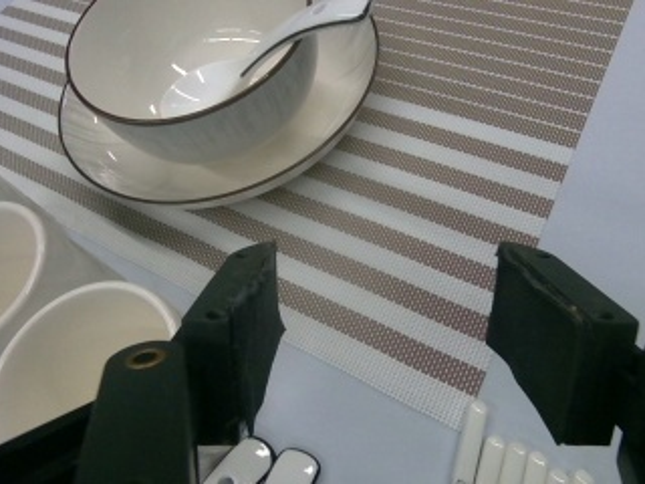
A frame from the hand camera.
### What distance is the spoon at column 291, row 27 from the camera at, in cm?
17.8 centimeters

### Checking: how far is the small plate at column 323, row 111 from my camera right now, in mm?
256 millimeters

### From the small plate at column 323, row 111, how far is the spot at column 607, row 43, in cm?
17.0 centimeters

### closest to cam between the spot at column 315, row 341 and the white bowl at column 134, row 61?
the spot at column 315, row 341

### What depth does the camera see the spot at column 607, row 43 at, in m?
0.245 meters

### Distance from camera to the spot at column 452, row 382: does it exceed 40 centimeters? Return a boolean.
false

